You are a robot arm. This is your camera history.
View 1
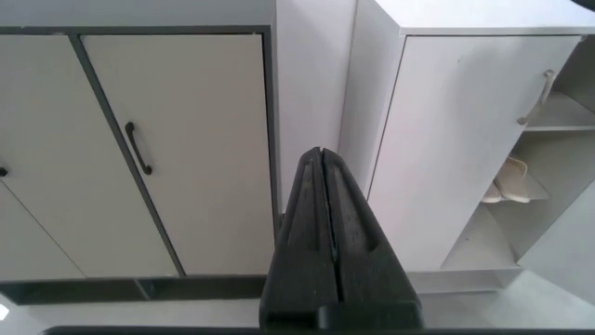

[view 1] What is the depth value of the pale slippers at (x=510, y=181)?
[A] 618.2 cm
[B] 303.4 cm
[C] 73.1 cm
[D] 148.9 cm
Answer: [C]
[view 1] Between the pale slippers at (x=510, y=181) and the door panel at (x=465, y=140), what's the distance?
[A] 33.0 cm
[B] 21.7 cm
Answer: [A]
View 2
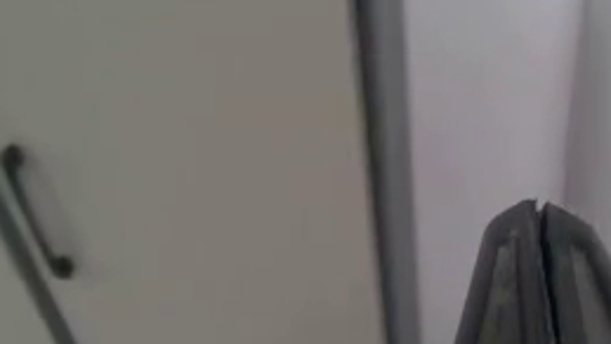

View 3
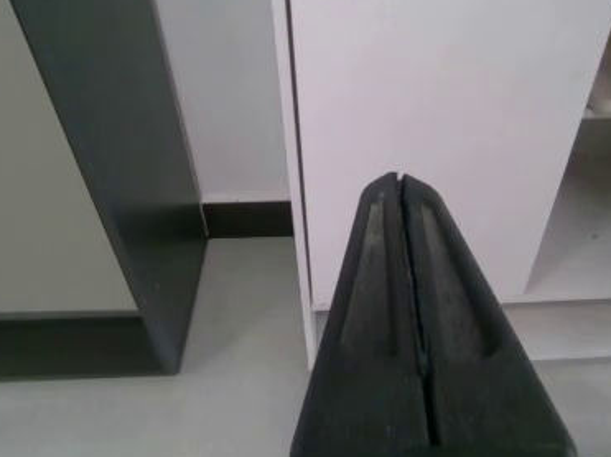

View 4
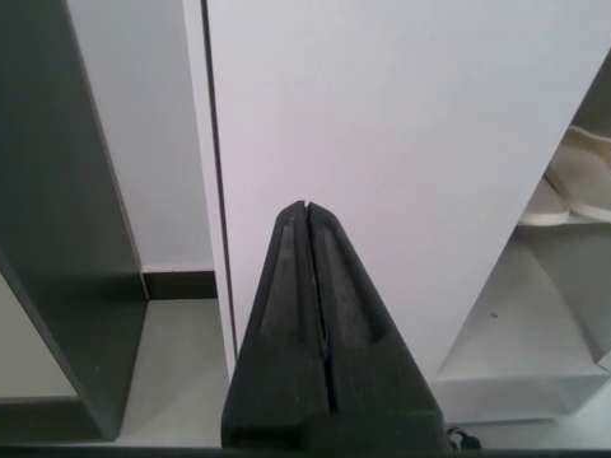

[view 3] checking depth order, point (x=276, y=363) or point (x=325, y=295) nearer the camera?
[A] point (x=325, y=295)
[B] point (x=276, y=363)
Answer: [A]
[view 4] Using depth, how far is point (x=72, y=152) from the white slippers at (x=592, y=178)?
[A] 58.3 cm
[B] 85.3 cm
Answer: [A]
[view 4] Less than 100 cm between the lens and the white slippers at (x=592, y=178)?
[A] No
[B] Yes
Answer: [B]
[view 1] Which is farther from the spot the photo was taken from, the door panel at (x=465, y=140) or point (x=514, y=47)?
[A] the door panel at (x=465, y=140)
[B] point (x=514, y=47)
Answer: [A]
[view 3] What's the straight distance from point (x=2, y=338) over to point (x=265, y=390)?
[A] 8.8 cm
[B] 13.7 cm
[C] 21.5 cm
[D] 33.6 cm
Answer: [D]
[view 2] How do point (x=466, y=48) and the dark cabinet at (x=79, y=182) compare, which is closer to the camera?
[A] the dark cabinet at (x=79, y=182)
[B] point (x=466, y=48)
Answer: [A]
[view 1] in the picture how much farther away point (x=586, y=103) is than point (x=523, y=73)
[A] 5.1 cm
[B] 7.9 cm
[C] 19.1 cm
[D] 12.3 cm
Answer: [C]
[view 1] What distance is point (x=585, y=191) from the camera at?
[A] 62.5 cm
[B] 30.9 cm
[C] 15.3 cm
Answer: [A]
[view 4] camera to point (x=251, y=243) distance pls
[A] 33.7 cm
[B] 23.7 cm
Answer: [A]
